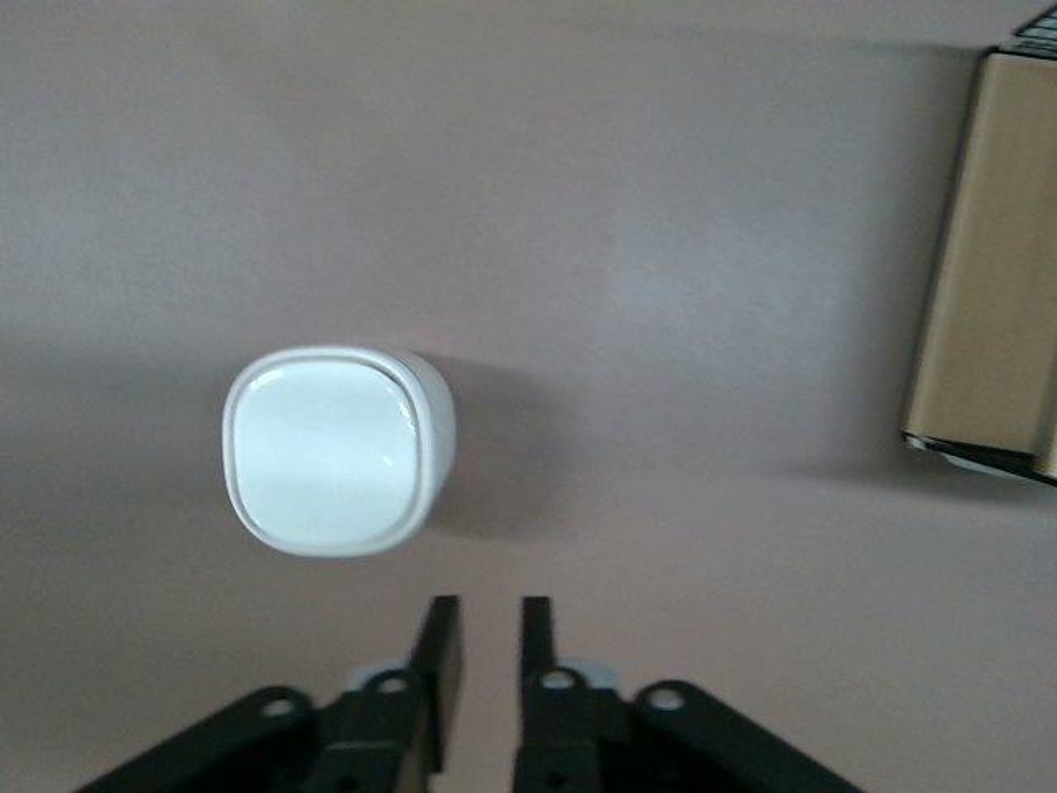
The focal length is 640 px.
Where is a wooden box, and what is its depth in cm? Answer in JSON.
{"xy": [990, 266], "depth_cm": 46.9}
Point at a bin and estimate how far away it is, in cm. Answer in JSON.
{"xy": [334, 448], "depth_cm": 39.4}
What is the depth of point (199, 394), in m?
0.522
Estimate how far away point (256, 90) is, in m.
0.491
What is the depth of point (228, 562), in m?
0.539
